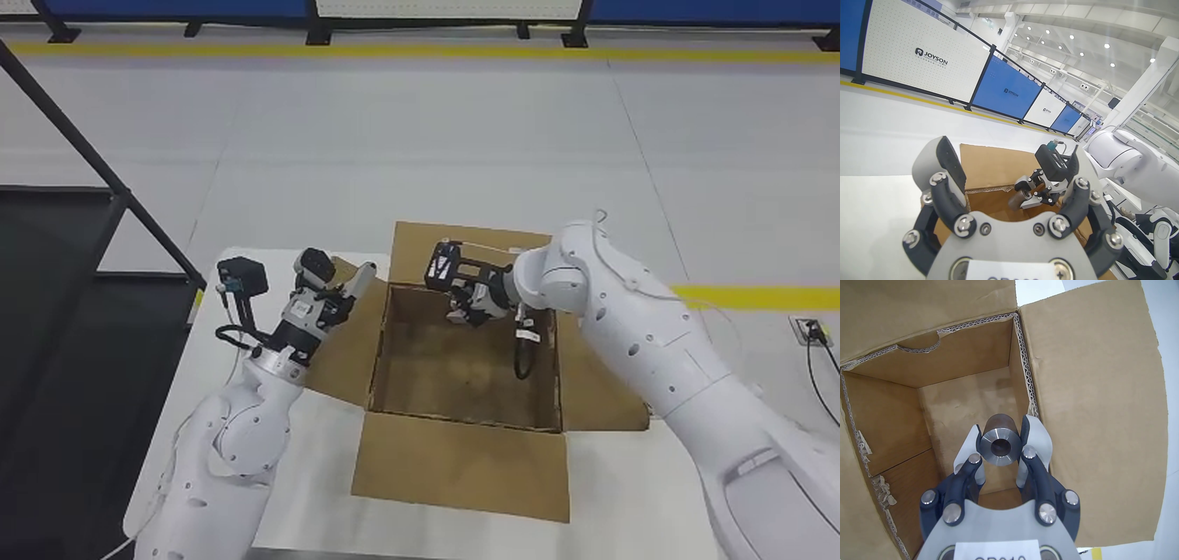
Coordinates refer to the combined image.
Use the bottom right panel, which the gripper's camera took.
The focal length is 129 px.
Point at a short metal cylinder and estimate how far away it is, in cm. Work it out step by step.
Pixel: (1000, 443)
Opposite edges: (981, 440), (1020, 440)
Size in the image = 1020 - 981 = 39 px
Physical size ≈ 3.2 cm
Distance = focal length · physical size / size in the image = 129 · 3.2 / 39 = 10.6 cm
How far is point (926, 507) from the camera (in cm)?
7.0
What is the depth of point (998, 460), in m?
0.11
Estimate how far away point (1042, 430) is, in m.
0.10
